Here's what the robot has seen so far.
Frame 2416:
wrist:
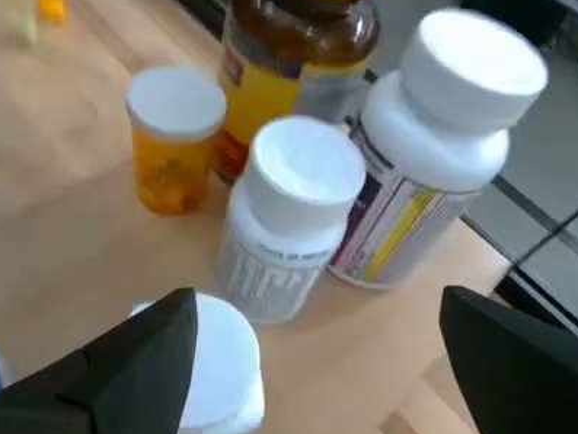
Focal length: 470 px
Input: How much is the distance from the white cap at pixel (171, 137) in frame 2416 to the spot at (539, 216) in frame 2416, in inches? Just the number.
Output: 71.2
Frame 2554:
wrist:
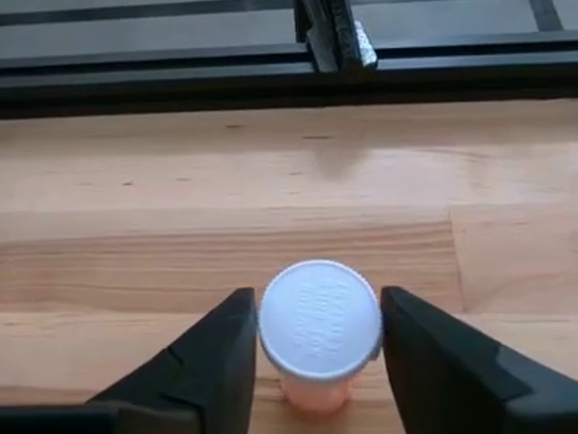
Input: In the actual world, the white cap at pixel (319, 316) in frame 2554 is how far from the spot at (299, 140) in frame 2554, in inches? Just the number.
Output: 4.8
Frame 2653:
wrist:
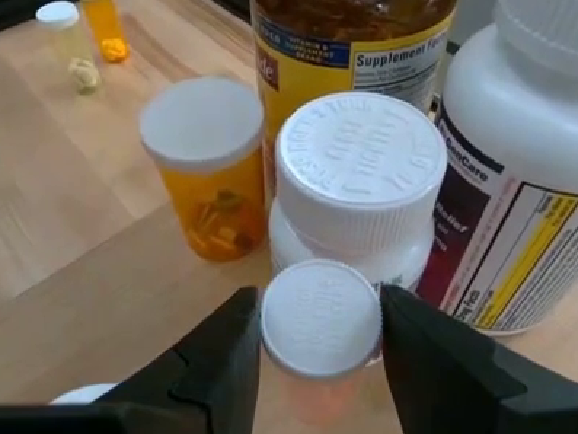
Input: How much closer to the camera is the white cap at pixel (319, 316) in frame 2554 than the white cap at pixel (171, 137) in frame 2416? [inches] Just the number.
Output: 4.3
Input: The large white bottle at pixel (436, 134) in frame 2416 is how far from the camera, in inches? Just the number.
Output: 7.2
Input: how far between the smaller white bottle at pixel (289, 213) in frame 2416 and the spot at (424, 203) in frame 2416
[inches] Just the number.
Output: 2.4
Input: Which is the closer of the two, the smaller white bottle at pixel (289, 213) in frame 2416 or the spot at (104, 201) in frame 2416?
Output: smaller white bottle at pixel (289, 213) in frame 2416
